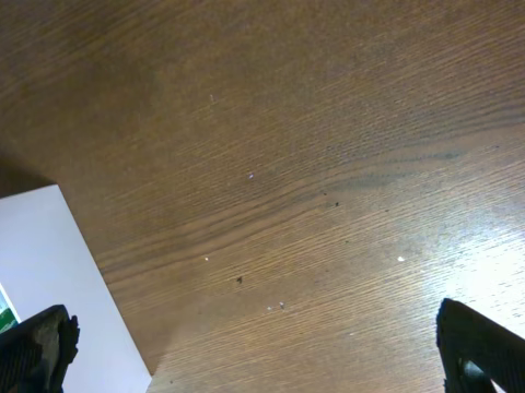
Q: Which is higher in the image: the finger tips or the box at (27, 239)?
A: the box at (27, 239)
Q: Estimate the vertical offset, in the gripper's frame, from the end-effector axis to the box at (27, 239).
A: 52 millimeters down
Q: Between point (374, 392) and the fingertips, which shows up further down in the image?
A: point (374, 392)
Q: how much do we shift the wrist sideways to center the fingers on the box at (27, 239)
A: 142 millimeters left
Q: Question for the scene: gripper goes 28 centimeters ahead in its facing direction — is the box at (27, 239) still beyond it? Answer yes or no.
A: no
